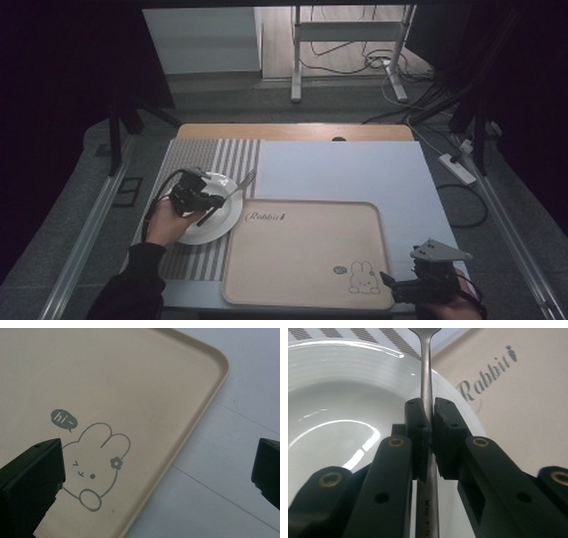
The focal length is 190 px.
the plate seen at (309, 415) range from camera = 13.6 cm
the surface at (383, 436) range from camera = 15.2 cm
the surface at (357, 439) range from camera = 14.7 cm
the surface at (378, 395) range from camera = 14.5 cm
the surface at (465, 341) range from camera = 20.1 cm
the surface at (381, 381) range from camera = 14.2 cm
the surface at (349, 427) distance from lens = 14.6 cm
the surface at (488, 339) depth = 20.9 cm
